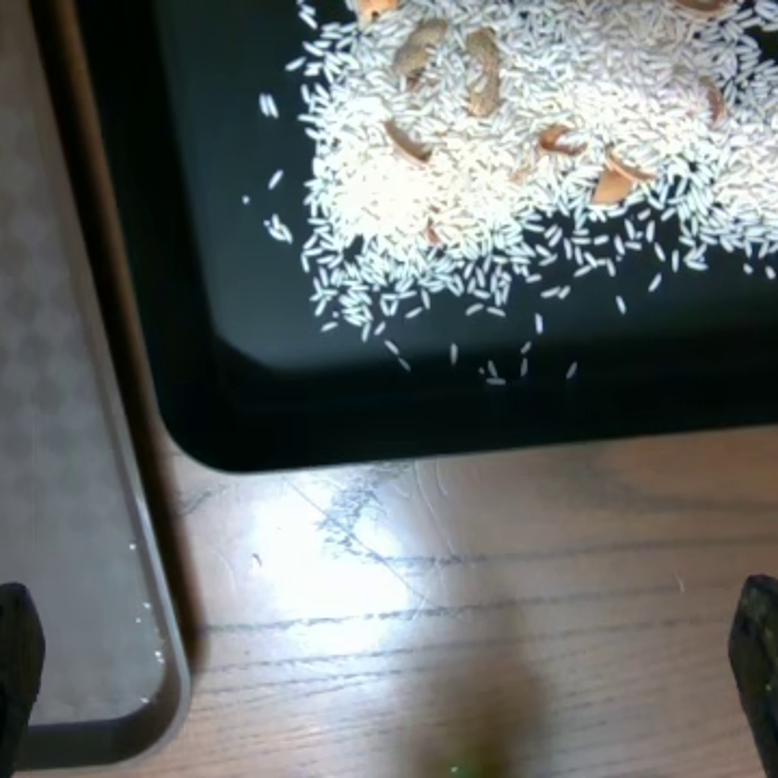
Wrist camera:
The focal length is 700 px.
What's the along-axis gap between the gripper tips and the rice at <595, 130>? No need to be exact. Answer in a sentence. The rice at <595, 130> lies ahead of the gripper tips, along the gripper axis, by 17 cm.
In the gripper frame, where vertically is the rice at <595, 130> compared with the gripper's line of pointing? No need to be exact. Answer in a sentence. In the wrist camera image, the vertical offset of the rice at <595, 130> from the gripper's pointing line is 5 cm up.
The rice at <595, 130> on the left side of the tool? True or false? false
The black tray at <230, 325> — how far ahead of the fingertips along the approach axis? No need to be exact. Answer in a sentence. The black tray at <230, 325> lies ahead of the gripper tips, along the gripper axis, by 17 cm.
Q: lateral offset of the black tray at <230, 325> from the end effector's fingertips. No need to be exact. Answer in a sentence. Measured sideways from the fingers, the position of the black tray at <230, 325> is 5 cm to the left.
